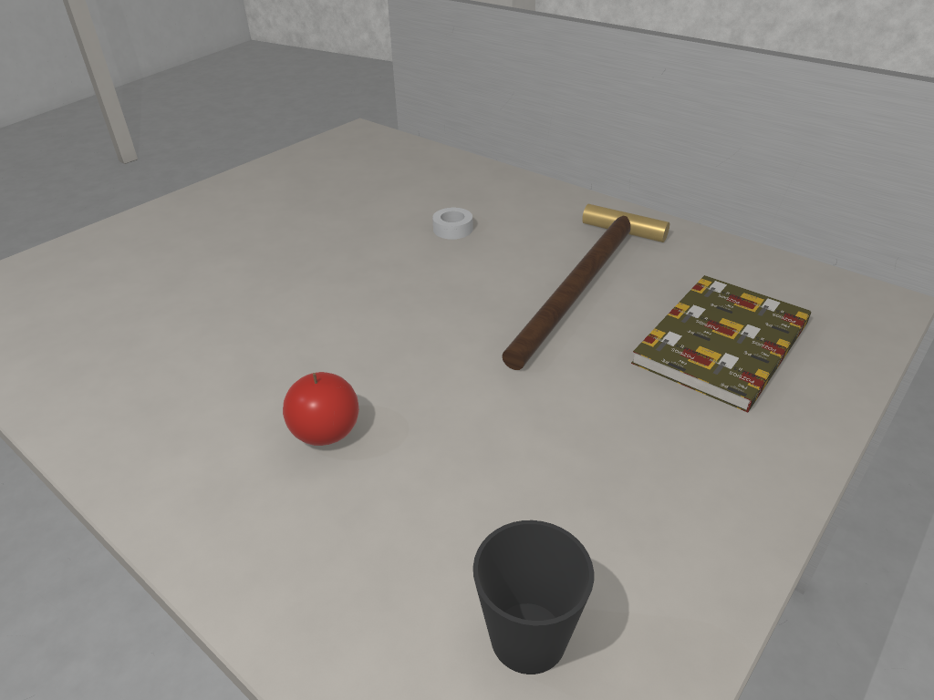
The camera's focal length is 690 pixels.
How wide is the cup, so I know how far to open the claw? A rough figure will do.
7 cm
